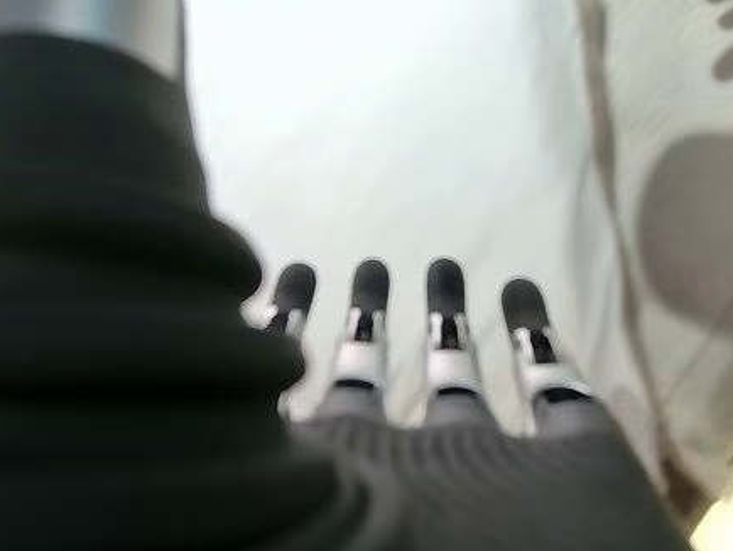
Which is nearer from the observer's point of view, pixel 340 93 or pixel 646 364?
pixel 646 364

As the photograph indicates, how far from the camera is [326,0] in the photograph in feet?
1.64

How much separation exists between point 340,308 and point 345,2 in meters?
0.30

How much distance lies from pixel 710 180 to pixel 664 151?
3.8 centimetres

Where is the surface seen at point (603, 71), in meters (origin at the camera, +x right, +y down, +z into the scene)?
(0.175, -0.150, 0.357)

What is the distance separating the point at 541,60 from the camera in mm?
344

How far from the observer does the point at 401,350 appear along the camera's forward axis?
41.9cm

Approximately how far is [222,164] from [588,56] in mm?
417

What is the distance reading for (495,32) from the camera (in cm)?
36.4

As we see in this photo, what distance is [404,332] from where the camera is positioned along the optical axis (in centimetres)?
41.6

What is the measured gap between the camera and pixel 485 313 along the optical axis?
37.6cm

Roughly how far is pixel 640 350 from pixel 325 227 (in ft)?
0.91

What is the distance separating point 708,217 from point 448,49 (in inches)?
9.23

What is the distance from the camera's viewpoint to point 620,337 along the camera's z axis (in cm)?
33.8

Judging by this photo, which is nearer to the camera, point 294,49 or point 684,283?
point 684,283

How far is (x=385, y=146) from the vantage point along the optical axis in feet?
1.41

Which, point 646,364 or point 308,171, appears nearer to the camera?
point 646,364

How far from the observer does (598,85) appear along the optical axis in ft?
1.14

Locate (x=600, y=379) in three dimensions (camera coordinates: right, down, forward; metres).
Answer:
(0.160, 0.070, 0.348)

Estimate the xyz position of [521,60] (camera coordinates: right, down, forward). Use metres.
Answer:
(0.112, -0.156, 0.352)

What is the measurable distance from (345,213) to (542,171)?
181mm
